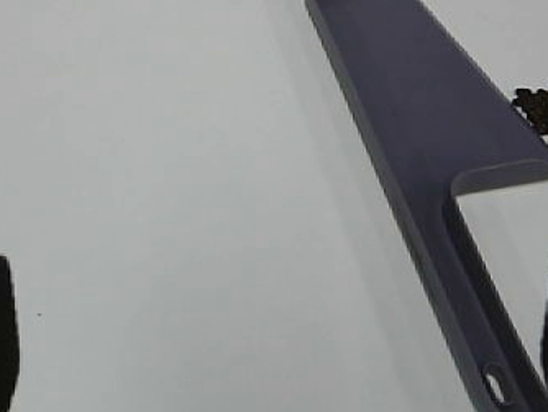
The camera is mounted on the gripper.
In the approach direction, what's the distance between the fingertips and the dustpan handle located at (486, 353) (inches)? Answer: 8.2
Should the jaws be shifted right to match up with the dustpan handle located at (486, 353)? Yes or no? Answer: yes
